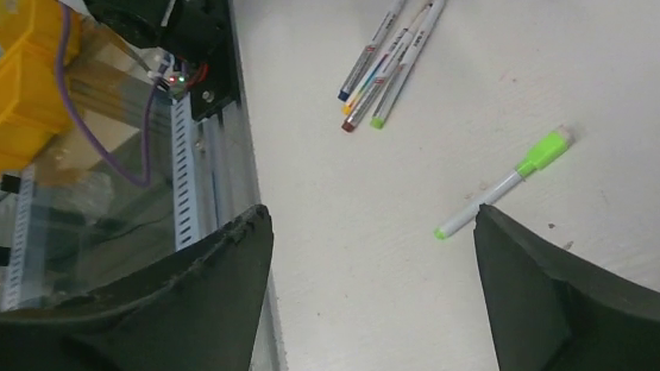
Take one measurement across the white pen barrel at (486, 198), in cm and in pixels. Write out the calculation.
Actual size ≈ 7.1 cm
Edge pixels: (437, 236), (519, 174)
Apparent size = √((519 − 437)² + (236 − 174)²) = 103 px
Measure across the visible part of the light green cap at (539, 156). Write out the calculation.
Actual size ≈ 4.1 cm
Edge pixels: (520, 172), (569, 133)
Apparent size = √((569 − 520)² + (172 − 133)²) = 63 px
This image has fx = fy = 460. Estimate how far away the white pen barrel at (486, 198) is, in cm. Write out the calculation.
Depth = focal length × actual size / apparent size = 460 × 7.1 / 103 = 31.7 cm
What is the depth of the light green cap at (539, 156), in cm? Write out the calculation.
Depth = focal length × actual size / apparent size = 460 × 4.1 / 63 = 29.9 cm
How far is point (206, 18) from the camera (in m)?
0.533
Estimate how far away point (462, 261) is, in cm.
31.8
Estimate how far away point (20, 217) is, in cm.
71.3
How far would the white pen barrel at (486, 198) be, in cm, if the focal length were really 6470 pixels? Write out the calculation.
Depth = focal length × actual size / apparent size = 6470 × 7.1 / 103 = 446.0 cm
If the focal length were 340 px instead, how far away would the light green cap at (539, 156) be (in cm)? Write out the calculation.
Depth = focal length × actual size / apparent size = 340 × 4.1 / 63 = 22.1 cm
